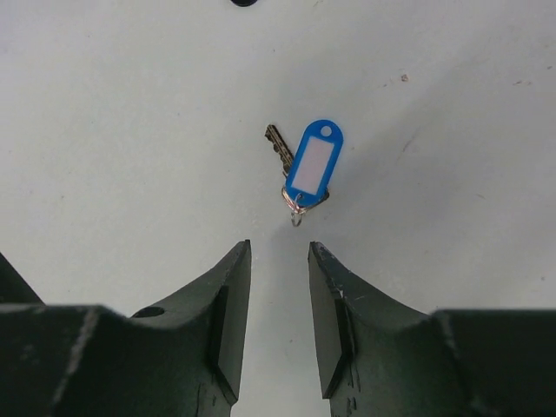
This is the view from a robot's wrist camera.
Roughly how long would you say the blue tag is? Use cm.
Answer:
4.9 centimeters
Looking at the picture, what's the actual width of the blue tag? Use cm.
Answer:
2.2 centimeters
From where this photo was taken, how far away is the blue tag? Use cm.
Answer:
18.6 centimeters
